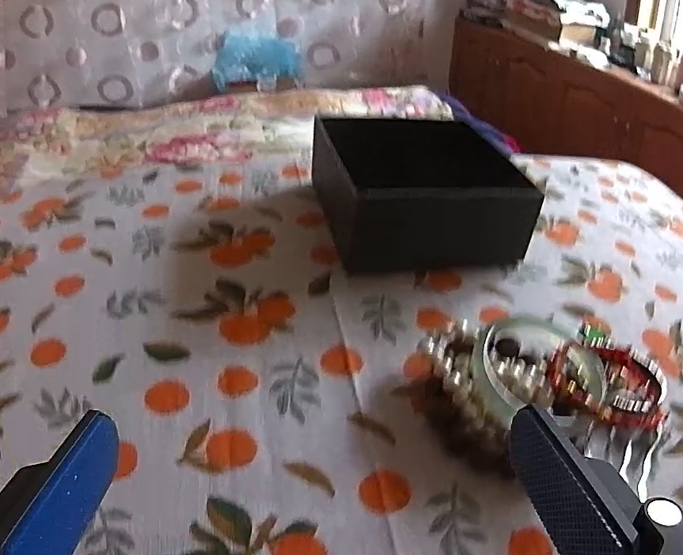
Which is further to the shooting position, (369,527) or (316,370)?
(316,370)

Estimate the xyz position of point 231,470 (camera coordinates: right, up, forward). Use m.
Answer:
(-0.045, -0.081, 0.190)

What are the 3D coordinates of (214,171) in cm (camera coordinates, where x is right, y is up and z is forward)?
(-10.6, 8.9, 39.4)

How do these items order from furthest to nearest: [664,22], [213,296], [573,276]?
[664,22] > [573,276] > [213,296]

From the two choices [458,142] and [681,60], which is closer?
[458,142]

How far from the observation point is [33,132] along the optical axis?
1.109 m

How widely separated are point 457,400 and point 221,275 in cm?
16.0

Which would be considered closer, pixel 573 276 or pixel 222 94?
pixel 573 276

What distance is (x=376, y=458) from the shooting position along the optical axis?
0.661 ft

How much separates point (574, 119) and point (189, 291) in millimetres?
1722

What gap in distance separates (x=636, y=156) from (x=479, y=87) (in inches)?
37.62

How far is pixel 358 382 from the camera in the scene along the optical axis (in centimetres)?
23.4

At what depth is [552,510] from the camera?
0.087 metres

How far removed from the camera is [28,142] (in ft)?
3.512

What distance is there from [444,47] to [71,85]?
175.9 centimetres

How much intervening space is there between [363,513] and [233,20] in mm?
2134

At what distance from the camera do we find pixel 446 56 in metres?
2.219

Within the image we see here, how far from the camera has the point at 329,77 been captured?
2125 mm

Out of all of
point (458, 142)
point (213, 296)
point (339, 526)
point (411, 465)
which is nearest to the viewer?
point (339, 526)

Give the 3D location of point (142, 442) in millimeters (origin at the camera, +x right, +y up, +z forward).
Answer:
(-87, -73, 194)

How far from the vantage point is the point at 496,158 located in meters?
0.341

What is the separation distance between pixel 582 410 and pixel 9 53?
2285 millimetres

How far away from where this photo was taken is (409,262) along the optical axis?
29.8cm
